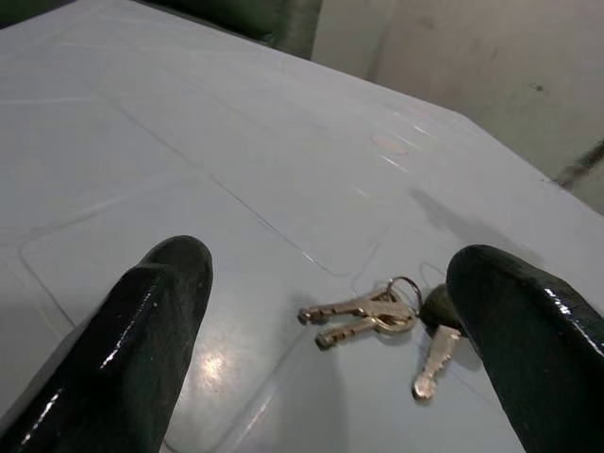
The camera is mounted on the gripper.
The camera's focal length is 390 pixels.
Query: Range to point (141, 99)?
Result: about 299 millimetres
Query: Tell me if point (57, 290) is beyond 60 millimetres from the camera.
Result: yes
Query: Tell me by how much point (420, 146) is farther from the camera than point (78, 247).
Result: about 347 millimetres
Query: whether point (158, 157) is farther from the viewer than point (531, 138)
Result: no
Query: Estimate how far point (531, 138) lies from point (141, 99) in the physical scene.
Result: about 962 millimetres
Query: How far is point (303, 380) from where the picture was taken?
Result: about 138 millimetres
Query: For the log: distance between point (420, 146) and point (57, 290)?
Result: about 453 millimetres
